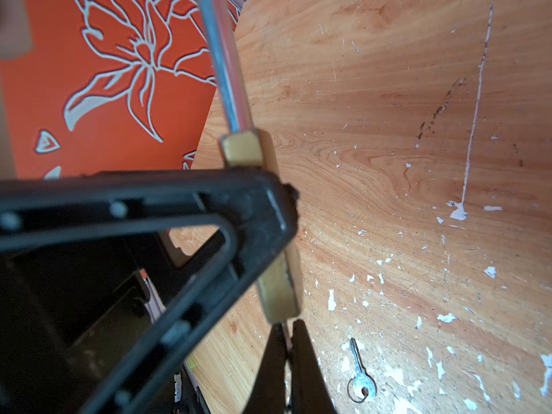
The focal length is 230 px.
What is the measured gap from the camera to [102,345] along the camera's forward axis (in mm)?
84

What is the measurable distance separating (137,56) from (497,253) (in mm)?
684

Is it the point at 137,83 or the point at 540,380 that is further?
the point at 137,83

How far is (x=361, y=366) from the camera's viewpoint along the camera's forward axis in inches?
8.27

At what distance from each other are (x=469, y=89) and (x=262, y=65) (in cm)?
36.5

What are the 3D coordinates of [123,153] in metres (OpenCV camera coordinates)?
(-0.351, -0.118, 0.555)

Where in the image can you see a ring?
(350, 393)

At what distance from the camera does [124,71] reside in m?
0.518

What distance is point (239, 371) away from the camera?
1.060ft

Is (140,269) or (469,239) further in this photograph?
(469,239)

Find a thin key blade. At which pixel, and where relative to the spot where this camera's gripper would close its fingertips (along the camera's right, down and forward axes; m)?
[288,340], offset (0.000, -0.005, -0.015)

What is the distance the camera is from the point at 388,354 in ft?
0.645

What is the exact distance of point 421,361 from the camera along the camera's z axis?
0.178 meters

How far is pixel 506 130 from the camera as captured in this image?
0.543 feet

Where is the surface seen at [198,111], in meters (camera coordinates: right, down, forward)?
(-0.205, -0.241, 0.631)

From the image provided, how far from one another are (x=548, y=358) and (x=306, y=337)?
167mm

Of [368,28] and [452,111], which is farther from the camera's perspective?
[368,28]

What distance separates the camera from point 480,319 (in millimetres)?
158

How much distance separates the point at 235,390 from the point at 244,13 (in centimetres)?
72.2
